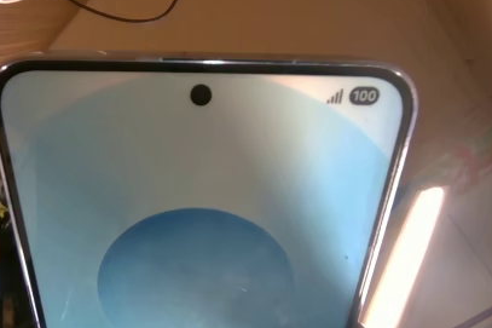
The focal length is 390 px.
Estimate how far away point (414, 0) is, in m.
0.761
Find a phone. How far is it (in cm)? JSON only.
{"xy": [200, 171], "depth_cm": 6.6}
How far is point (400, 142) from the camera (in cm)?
6.4
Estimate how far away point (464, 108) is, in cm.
84.4
